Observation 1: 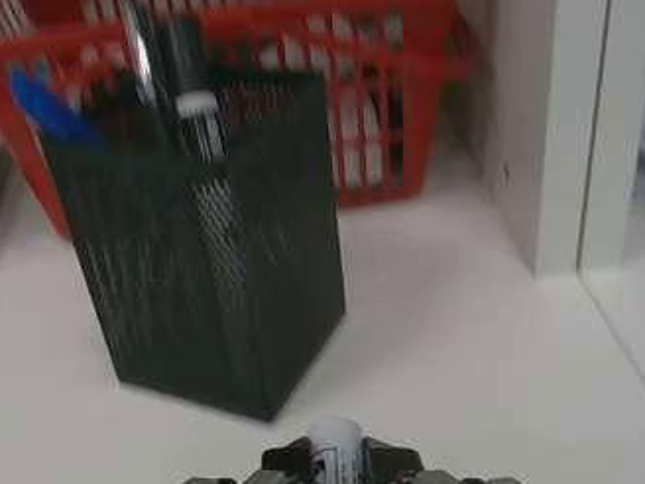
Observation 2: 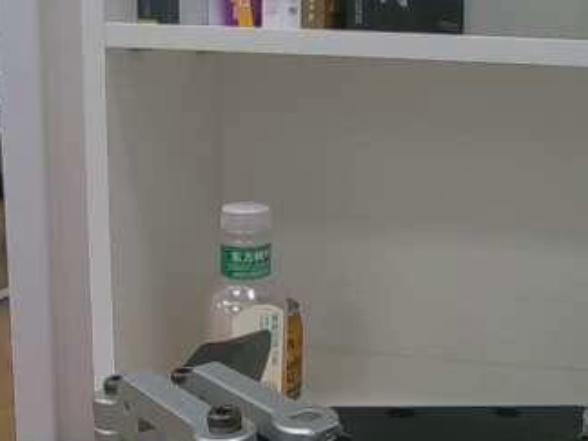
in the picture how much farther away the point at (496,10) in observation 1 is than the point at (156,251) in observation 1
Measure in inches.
3.9 inches
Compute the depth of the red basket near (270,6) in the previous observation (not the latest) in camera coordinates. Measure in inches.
12.5 inches
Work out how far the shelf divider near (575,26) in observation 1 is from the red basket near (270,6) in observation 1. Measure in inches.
4.7 inches
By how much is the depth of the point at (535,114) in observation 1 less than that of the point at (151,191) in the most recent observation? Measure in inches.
13.1 inches
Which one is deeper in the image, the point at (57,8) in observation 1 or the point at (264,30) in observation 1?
the point at (57,8) in observation 1
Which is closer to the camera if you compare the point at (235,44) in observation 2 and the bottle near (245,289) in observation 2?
the point at (235,44) in observation 2
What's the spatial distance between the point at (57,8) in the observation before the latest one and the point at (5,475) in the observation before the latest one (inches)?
11.9 inches
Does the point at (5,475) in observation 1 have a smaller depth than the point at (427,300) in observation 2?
yes
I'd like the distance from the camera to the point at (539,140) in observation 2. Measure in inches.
27.9 inches
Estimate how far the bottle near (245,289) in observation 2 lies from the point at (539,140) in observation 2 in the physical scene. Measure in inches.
13.5 inches
